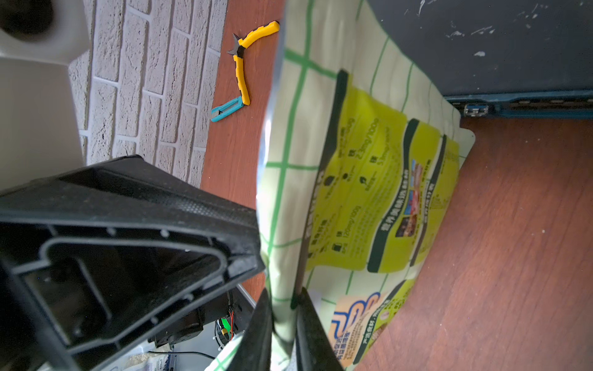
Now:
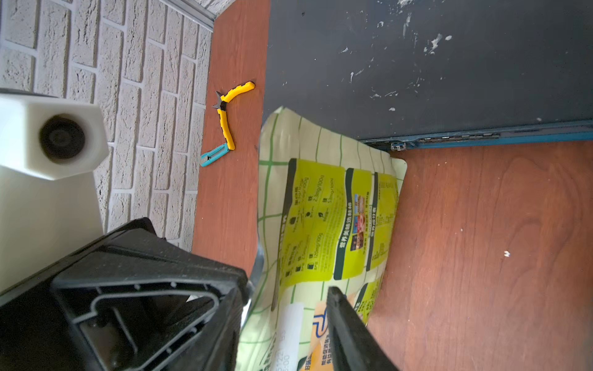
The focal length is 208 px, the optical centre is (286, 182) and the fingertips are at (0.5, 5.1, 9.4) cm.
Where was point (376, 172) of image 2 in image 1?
[446, 134]
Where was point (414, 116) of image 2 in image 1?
[516, 65]
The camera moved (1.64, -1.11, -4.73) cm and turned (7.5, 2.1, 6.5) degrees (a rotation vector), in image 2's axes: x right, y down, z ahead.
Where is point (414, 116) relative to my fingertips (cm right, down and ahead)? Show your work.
Match in image 1: (516, 65)
Lens distortion: small
Corrected for the turn = (516, 65) rotated by (-7.5, -2.1, -6.5) degrees = (474, 80)
Parallax in x = 474 - 414 = 60 px
Pixels from centre = 474 - 286 = 188 px
Depth = (focal length * move right - pixels from centre * move ahead) / parallax = (208 * 1.64 - 188 * (-4.73)) / 60 = (341.12 - (-889.24)) / 60 = 1230.36 / 60 = 20.5 cm
Right of the camera: about 12.7 cm
Down from the camera: about -6.0 cm
From the fingertips = (right, down, depth) - fingertips = (12.7, -6.0, 20.5) - (0.5, 5.1, 9.4) = (12.2, -11.1, 11.1) cm
Is that point where the fingertips would close? no
